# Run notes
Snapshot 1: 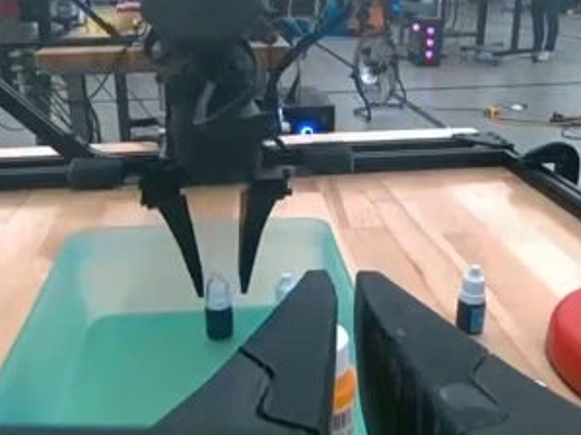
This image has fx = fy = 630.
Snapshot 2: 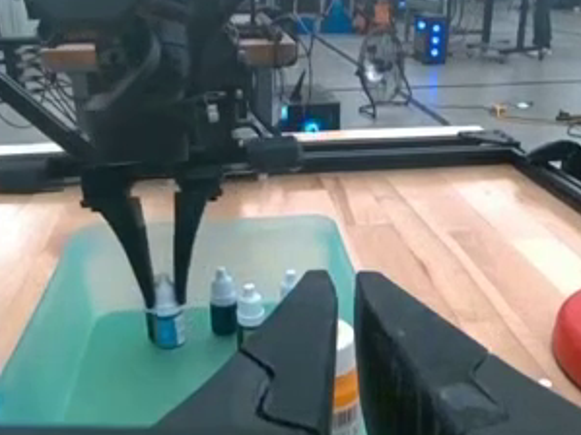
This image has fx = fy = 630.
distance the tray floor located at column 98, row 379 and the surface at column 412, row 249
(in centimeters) 29.9 centimetres.
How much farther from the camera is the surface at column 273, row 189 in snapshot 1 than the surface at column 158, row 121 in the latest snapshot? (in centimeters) 7.7 centimetres.
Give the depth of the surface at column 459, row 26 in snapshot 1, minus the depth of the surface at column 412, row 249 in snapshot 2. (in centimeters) 407.0 centimetres.
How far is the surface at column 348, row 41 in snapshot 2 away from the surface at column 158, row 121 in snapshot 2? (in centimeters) 410.7 centimetres.
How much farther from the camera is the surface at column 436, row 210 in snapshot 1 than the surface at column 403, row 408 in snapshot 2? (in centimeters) 58.9 centimetres.
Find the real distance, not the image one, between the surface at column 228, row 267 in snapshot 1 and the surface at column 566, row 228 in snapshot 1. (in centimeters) 35.1 centimetres.
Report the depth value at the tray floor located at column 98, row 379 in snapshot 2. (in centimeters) 39.4 centimetres.
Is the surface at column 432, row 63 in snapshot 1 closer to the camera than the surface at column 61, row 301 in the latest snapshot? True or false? False.
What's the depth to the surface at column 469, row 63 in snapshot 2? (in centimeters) 468.7 centimetres.
